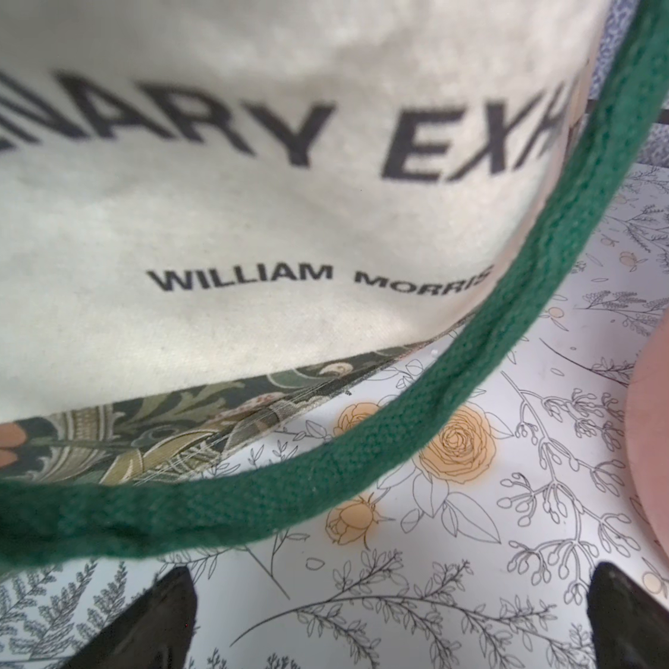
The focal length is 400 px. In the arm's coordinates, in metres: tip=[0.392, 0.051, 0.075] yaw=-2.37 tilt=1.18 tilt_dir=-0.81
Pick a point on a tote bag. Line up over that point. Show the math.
Tote bag: at (181, 217)
Going straight down, the gripper lands at: (385, 628)
Offset right in the picture: about -0.037 m
Offset up in the picture: about 0.038 m
Picture right, in the arm's axes = (cos(yaw), sin(yaw)) = (cos(-2.37), sin(-2.37)) = (-0.717, -0.697)
Picture up, in the arm's axes = (-sin(yaw), cos(yaw)) = (0.697, -0.717)
Move = offset right * picture right + offset up * picture up = -0.037 * (-0.717, -0.697) + 0.038 * (0.697, -0.717) = (0.053, -0.001) m
Goal = tip + move = (0.392, 0.051) + (0.053, -0.001) = (0.445, 0.050) m
Distance to move = sqrt(0.053^2 + (-0.001)^2) = 0.053 m
Lined up before moving (within 0.02 m)? 0.053 >= 0.02, so no
